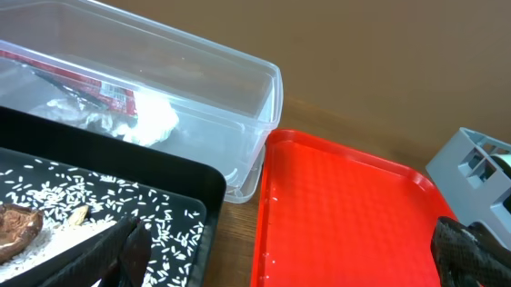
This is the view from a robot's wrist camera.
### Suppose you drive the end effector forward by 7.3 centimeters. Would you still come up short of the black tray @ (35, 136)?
yes

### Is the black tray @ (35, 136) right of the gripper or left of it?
left

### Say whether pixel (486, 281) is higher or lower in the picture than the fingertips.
lower

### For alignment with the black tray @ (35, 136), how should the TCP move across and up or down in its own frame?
23.8 centimeters to the left and 5.4 centimeters down

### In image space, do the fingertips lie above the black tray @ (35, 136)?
no

